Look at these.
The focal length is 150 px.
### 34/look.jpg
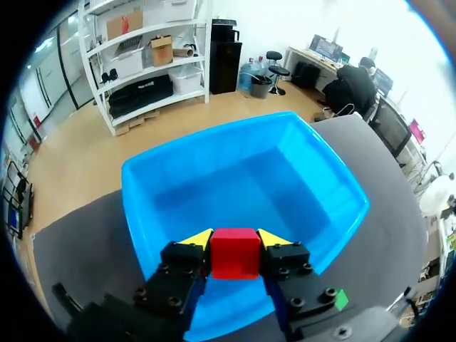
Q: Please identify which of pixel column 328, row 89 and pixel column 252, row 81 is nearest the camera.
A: pixel column 328, row 89
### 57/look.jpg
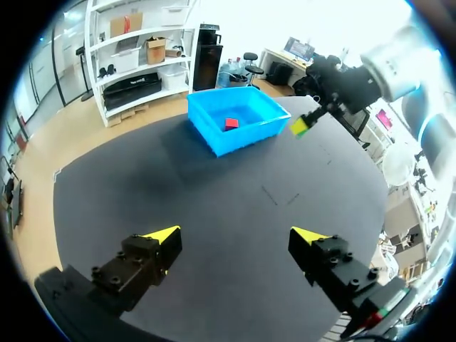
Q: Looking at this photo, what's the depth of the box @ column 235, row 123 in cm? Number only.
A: 34.6
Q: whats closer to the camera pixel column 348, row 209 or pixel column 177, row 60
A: pixel column 348, row 209
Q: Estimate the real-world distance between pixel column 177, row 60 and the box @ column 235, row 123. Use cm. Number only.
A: 144.8
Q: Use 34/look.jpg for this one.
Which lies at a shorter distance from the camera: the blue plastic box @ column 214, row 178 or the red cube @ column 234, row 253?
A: red cube
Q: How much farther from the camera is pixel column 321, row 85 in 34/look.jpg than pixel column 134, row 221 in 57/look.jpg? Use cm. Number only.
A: 182.0
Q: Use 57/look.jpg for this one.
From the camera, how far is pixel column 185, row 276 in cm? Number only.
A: 18.5
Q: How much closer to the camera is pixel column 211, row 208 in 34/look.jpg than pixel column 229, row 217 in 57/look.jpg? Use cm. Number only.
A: 8.3
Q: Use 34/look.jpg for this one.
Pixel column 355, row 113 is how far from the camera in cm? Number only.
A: 42.7
